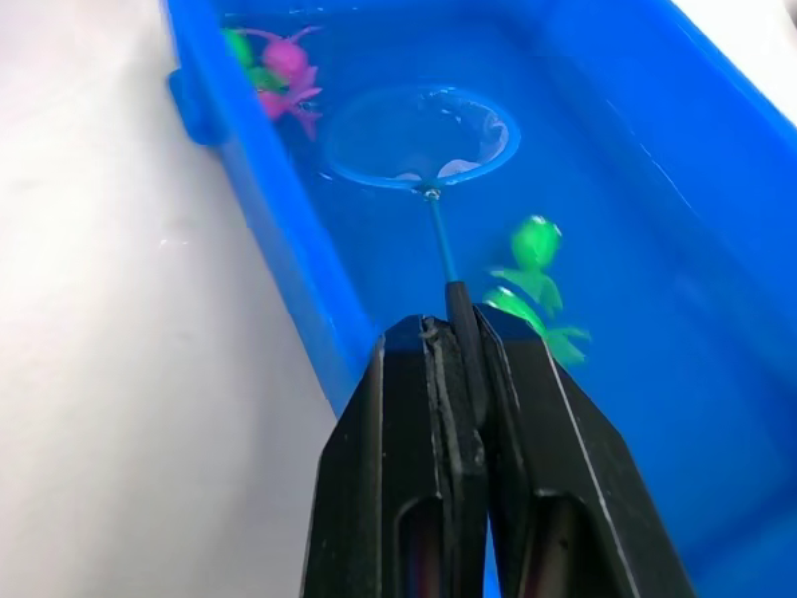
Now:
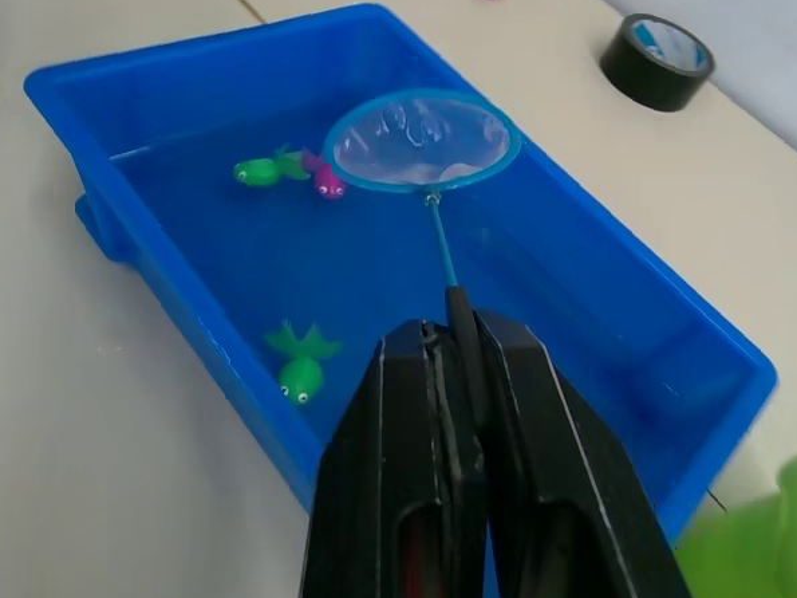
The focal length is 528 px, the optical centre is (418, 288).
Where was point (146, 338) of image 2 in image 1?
[215, 235]
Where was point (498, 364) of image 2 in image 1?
on the gripper
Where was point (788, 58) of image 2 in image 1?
out of view
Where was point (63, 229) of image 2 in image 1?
[153, 108]
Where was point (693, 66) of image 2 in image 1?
out of view
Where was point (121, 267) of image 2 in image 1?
[203, 155]
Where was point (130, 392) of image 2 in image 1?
[187, 290]
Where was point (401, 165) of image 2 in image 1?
moved
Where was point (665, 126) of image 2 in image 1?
out of view
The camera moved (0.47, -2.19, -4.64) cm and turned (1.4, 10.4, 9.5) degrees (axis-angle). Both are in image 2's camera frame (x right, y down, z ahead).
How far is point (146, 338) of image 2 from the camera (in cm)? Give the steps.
Same point in image 1: (215, 235)
Lens distortion: small
With the camera's turn undone = (215, 235) rotated by (-1.4, -10.4, -9.5) degrees = (90, 289)
Parallax in x = 90 - 146 = -56 px
Pixels from centre = 90 - 418 = -328 px
Depth = (focal length · move right - pixels from centre · move ahead) / parallax = (528 · 0.47 - (-328) · (-4.64)) / (-56) = (248.16 - 1521.92) / (-56) = -1273.76 / (-56) = 22.7 cm
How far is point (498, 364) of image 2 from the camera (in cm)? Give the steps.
Same point in image 1: it moves with the camera, so can't triangulate
Depth ≈ 7.2 cm
